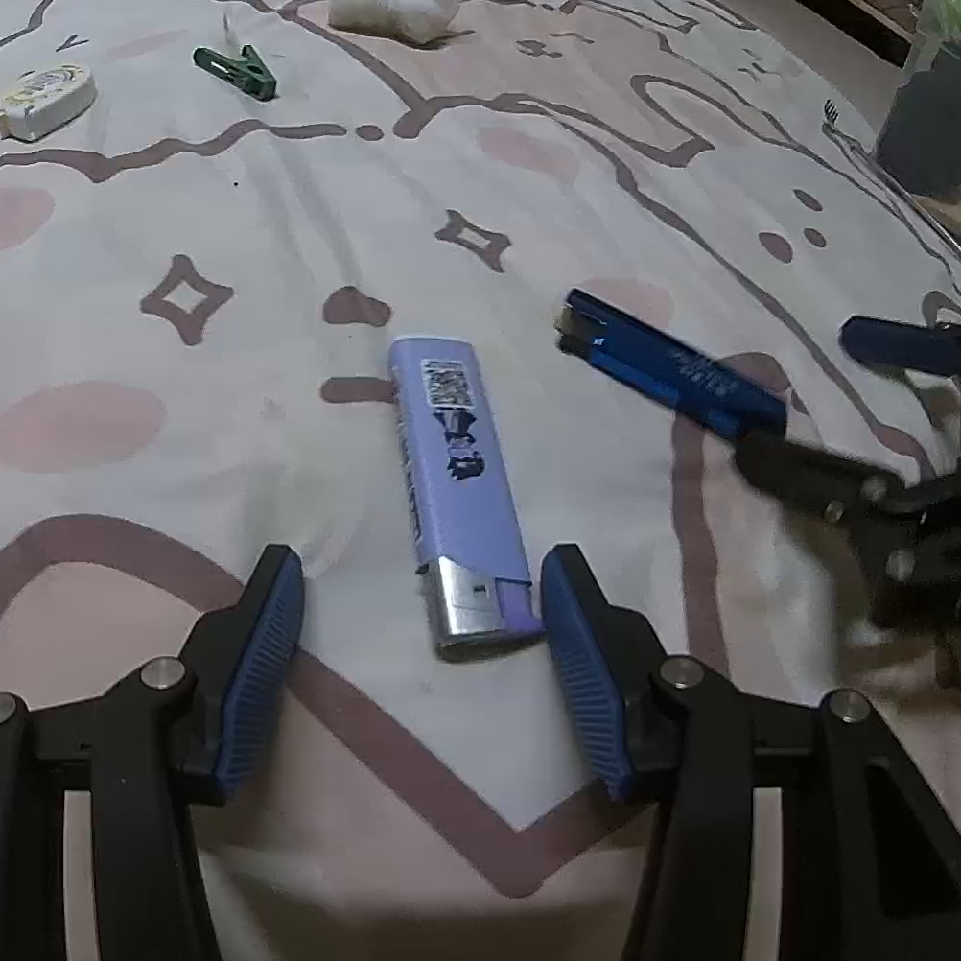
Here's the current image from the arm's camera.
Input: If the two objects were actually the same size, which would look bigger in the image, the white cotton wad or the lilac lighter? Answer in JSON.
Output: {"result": "the lilac lighter"}
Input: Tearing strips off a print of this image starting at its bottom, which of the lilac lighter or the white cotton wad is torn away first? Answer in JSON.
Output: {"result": "the lilac lighter"}
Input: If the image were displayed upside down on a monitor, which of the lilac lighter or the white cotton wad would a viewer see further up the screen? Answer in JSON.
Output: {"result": "the lilac lighter"}
